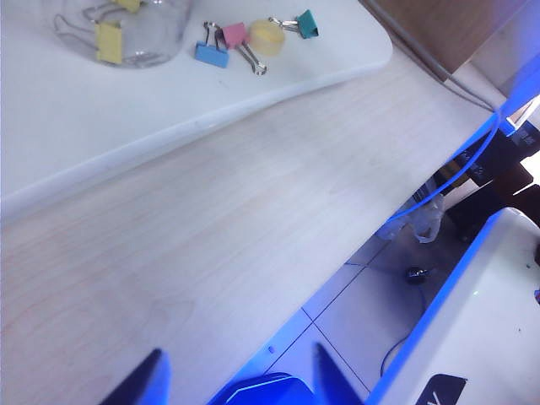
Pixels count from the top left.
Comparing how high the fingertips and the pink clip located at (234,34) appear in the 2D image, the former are lower.
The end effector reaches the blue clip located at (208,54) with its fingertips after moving 4.7 cm to the left, 3.5 cm up and 25.8 cm forward.
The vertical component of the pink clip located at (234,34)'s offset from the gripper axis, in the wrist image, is 4.7 cm up.
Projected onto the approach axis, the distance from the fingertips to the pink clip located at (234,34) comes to 29.0 cm.
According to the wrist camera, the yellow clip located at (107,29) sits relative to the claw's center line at 5.6 cm up.
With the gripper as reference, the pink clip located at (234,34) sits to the left.
